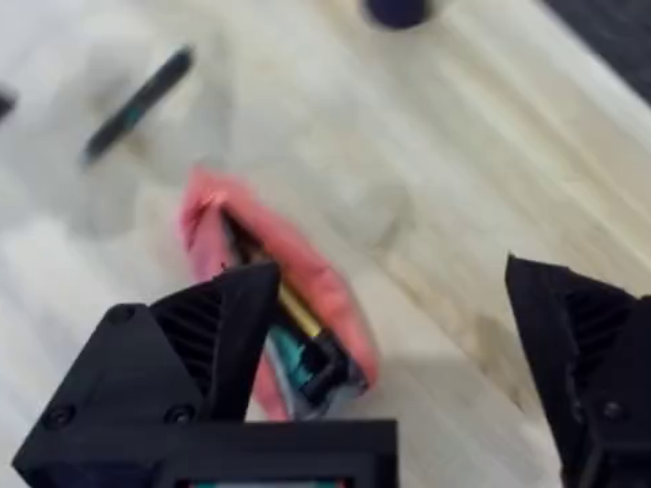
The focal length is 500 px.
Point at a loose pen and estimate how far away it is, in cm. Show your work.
Position in the image: (140, 100)
Edge pixels: (84, 159), (193, 51)
Size in pixels = √((193 − 84)² + (159 − 51)²) = 153 px
Physical size ≈ 14.4 cm
Distance from the camera = focal length × physical size ÷ size in pixels = 500 × 14.4 ÷ 153 = 47.1 cm
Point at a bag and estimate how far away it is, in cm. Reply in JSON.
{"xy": [322, 282], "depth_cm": 38.1}
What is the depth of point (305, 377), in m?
0.41
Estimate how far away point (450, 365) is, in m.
0.45
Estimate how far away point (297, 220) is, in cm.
46.2
